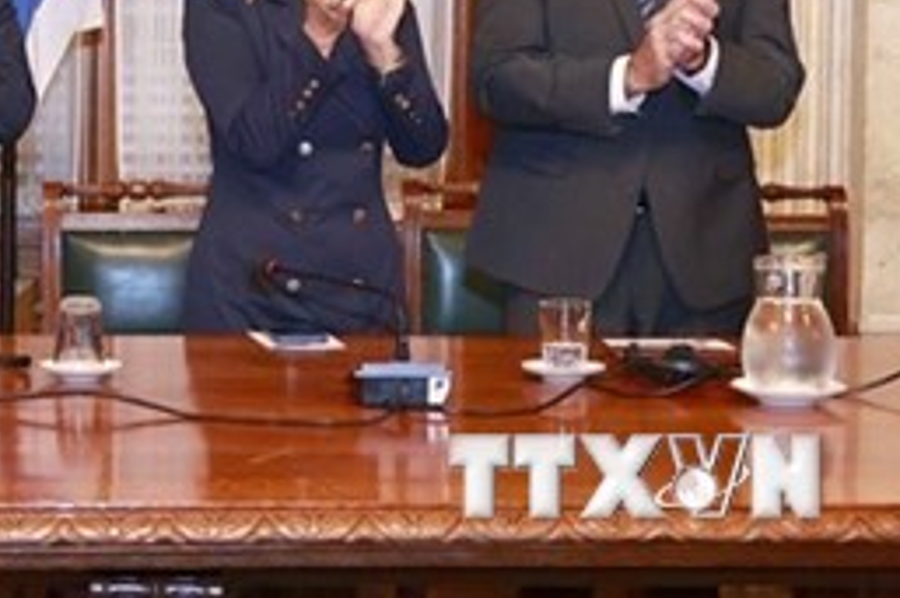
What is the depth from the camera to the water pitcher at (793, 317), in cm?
330.9
